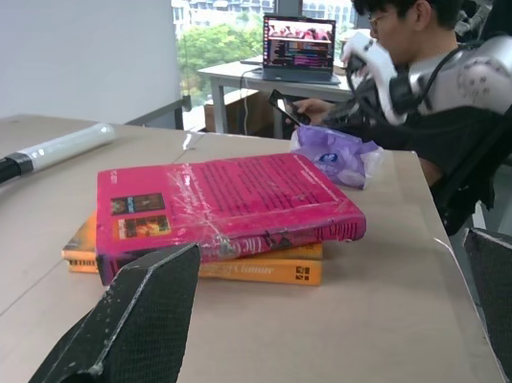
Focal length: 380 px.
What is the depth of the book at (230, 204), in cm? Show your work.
Actual size ≈ 22.6 cm
Endpoints: (96, 229), (335, 186)
Apparent size = √((335 - 96)² + (229 - 186)²) = 243 px
Depth = focal length × actual size / apparent size = 380 × 22.6 / 243 = 35.3 cm
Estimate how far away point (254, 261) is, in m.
0.33
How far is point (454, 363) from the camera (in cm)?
26.9
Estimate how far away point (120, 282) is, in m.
0.07
